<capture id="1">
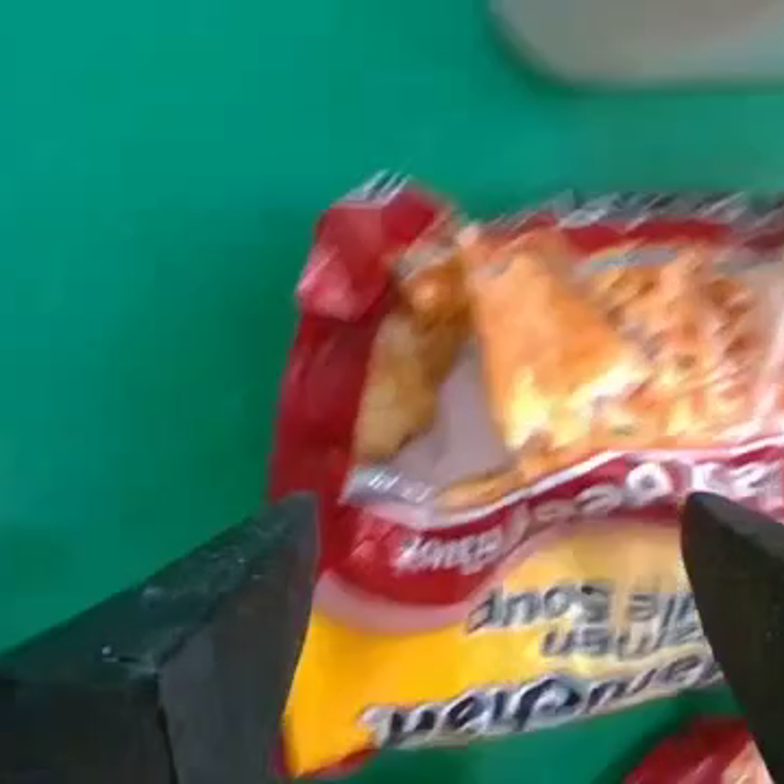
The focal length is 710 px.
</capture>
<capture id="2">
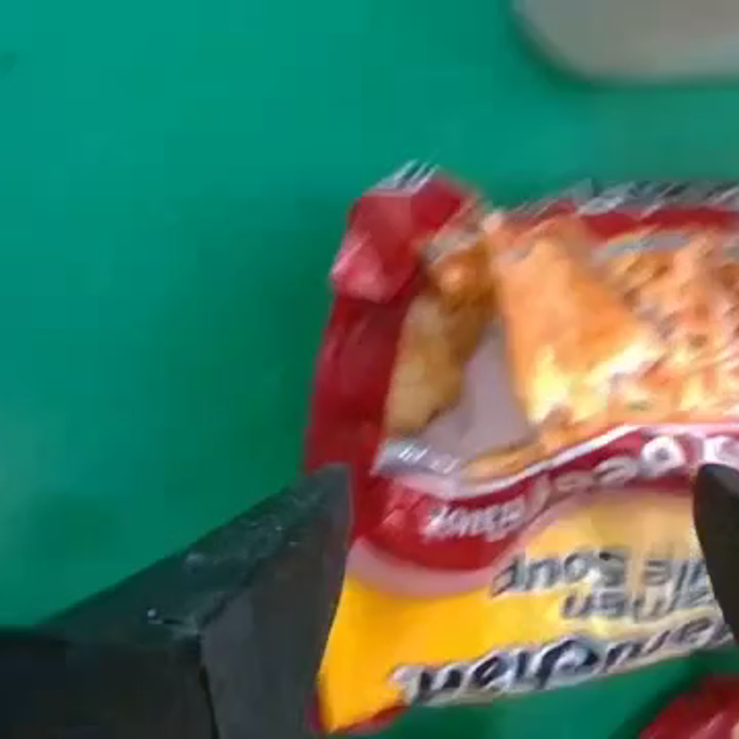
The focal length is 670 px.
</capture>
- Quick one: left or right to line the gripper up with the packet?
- right
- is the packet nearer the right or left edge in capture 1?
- right
